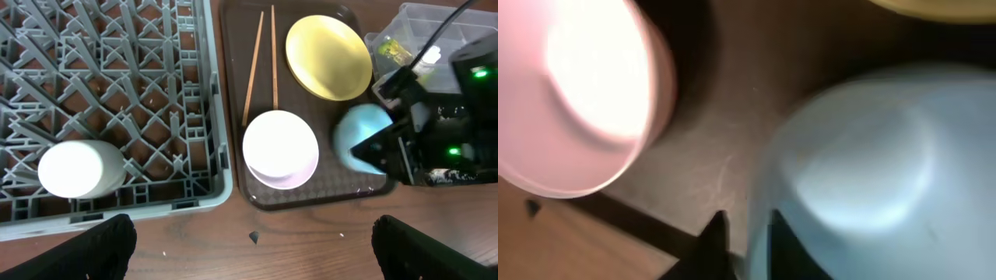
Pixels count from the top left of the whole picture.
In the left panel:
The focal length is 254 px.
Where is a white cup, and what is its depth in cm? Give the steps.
Position in the image: (78, 168)
Endpoints: (81, 140), (81, 198)
Size in pixels = 198 - 140 = 58 px
Physical size ~ 5.9 cm
Depth = focal length * physical size / size in pixels = 254 * 5.9 / 58 = 25.8 cm
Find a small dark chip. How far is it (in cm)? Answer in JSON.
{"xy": [253, 236], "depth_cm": 37.9}
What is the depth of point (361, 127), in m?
0.393
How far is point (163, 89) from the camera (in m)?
0.392
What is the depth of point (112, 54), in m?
0.373
